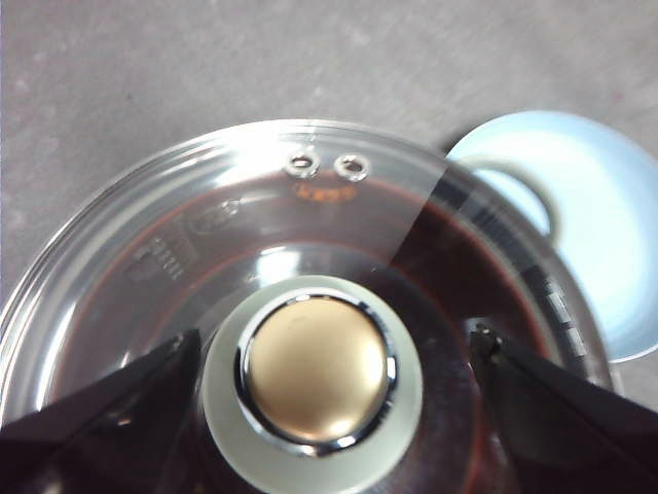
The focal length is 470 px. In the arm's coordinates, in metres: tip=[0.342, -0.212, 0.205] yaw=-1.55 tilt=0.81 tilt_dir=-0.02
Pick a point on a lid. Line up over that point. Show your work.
Lid: at (291, 239)
Spot straight below the gripper: (336, 344)
Error right in the picture ≈ -0.020 m
Error up in the picture ≈ 0.077 m
Picture right, in the arm's axes = (cos(yaw), sin(yaw)) = (cos(-1.55), sin(-1.55)) = (0.021, -1.000)
Picture up, in the arm's axes = (-sin(yaw), cos(yaw)) = (1.000, 0.021)
Move = error right * picture right + error up * picture up = -0.020 * (0.021, -1.000) + 0.077 * (1.000, 0.021) = (0.077, 0.022) m
Target = tip + move = (0.342, -0.212) + (0.077, 0.022) = (0.419, -0.190) m
Distance to move = sqrt(0.077^2 + 0.022^2) = 0.080 m
Lined up before the move (within 0.02 m)? 0.080 >= 0.02, so no
